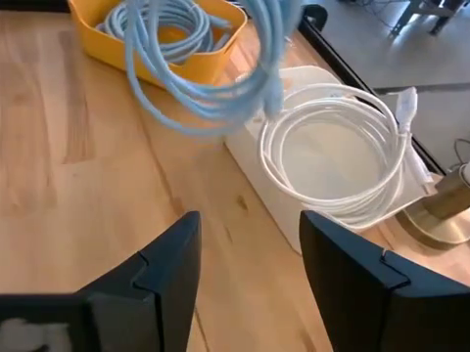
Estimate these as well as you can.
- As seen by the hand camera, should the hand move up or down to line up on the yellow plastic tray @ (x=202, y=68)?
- Up, as the camera sees it.
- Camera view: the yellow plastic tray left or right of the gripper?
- The yellow plastic tray? left.
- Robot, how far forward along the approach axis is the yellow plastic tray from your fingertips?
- 0.296 metres in the pointing direction.
